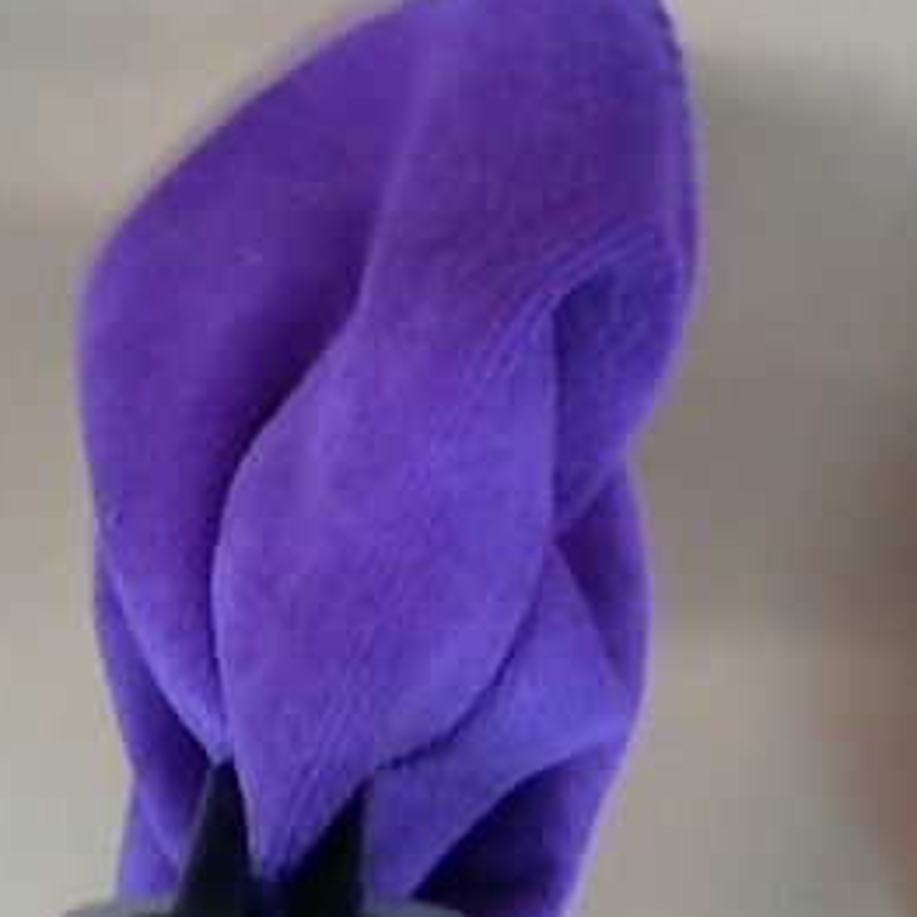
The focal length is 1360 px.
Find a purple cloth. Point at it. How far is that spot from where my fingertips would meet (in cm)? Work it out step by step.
Where the fingertips would meet: at (294, 848), depth ≈ 16.4 cm
Purple cloth: at (379, 334), depth ≈ 13.8 cm
Ahead = object depth − fingertip depth = 13.8 − 16.4 = -2.6 cm
Right of the fingertips ≈ 1.0 cm
Down from the fingertips ≈ -6.2 cm
Distance = √(ahead² + right² + down²) = √((-2.6)² + 1.0² + (-6.2)²) = 6.8 cm
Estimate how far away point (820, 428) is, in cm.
39.6
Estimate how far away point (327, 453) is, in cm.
13.6
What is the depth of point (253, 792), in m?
0.13
